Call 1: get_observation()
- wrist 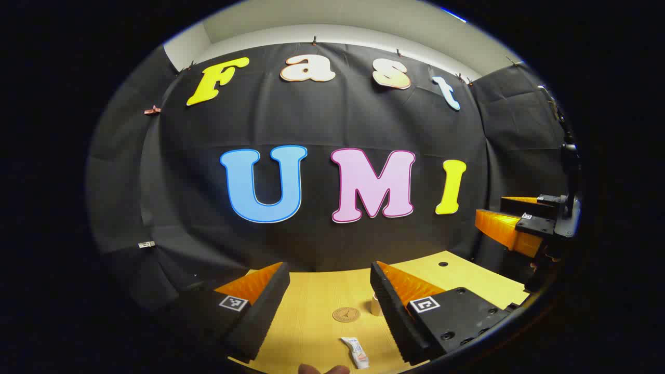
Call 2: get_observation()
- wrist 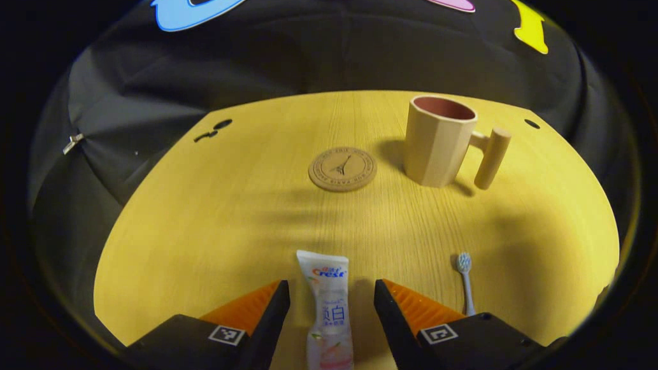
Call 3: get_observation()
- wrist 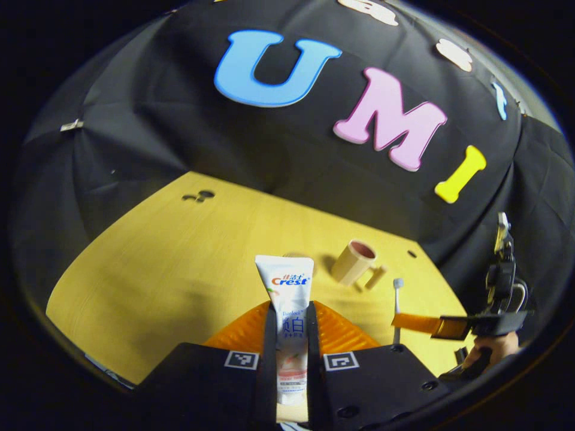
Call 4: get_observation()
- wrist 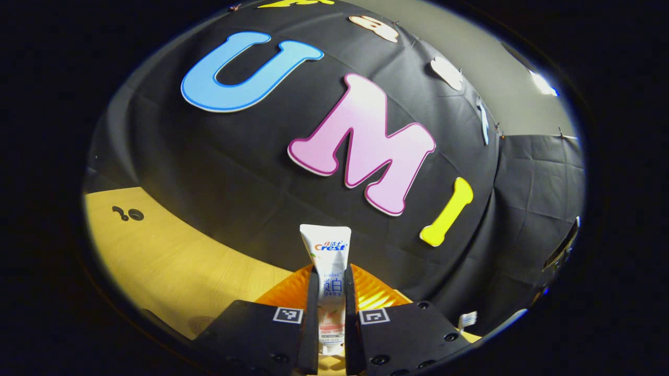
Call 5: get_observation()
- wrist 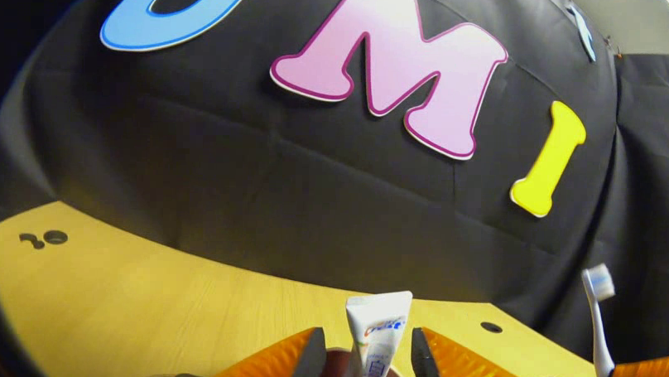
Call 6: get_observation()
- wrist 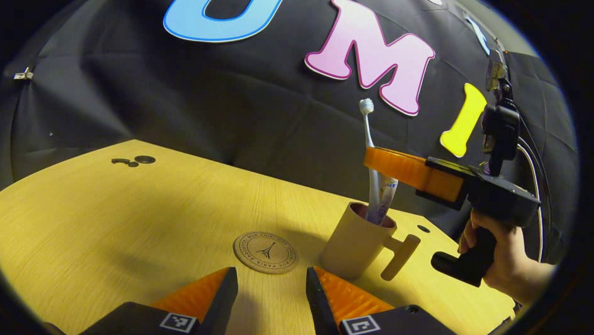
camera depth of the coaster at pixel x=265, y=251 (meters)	0.235
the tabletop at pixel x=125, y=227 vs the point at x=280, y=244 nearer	tabletop at pixel x=125, y=227
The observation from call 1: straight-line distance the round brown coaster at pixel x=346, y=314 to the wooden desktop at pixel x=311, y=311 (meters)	0.119
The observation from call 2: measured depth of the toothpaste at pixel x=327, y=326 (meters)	0.121
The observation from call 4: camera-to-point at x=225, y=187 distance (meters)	0.326
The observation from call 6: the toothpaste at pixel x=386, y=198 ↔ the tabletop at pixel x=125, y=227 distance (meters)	0.327
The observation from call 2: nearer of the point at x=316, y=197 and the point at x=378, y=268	point at x=378, y=268
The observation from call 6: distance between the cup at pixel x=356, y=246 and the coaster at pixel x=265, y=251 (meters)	0.115
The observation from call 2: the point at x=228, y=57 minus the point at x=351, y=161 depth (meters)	0.091
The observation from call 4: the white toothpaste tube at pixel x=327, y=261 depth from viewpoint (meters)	0.117
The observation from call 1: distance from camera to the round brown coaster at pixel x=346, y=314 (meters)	0.413
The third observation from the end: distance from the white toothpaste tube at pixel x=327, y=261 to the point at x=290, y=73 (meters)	0.419
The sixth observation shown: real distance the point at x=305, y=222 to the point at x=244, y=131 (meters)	0.300
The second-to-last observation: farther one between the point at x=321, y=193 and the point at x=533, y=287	point at x=533, y=287
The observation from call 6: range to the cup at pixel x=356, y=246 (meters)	0.222
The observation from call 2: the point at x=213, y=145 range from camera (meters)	0.380
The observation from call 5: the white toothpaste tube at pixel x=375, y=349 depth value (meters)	0.117
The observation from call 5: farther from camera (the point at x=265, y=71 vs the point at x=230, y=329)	point at x=265, y=71
